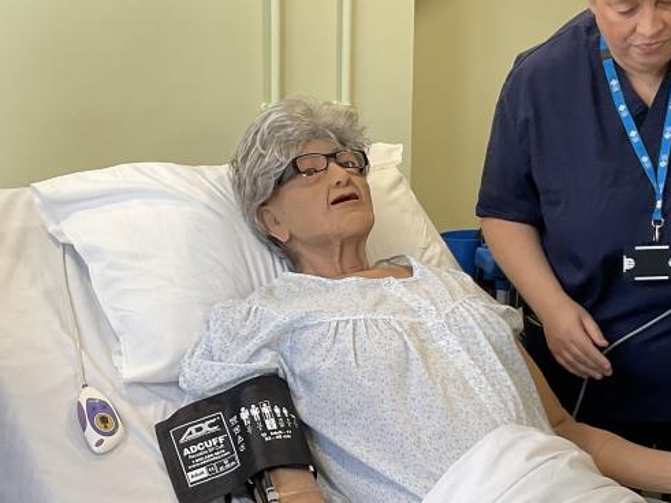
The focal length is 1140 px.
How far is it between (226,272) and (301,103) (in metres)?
0.32

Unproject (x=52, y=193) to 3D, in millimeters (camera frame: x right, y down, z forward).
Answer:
(-499, -102, 2017)

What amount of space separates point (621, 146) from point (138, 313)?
2.81 ft

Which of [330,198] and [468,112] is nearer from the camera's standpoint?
[330,198]

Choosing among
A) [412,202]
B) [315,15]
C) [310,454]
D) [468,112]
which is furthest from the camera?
[468,112]

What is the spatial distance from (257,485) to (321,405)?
6.0 inches

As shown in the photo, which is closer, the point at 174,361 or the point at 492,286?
the point at 174,361

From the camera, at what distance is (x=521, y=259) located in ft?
6.81

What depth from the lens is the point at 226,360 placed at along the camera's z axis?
69.3 inches

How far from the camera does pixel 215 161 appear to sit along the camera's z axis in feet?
8.79

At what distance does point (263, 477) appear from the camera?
5.47 ft

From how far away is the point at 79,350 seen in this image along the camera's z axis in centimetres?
185

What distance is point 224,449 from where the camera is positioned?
1.68m

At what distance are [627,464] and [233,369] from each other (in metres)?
0.66

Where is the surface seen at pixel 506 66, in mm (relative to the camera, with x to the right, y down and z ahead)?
(516, -558, 3505)

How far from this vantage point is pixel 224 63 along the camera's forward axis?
2.64 meters

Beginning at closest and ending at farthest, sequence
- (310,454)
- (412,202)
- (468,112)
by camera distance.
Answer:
(310,454)
(412,202)
(468,112)

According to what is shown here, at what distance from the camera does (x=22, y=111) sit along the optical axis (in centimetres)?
237

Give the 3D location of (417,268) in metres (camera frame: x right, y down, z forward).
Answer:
(0.14, 0.03, 1.95)

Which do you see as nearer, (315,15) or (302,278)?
(302,278)

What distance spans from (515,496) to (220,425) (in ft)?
1.52

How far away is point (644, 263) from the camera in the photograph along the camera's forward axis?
76.3 inches

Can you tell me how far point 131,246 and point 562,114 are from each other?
78cm
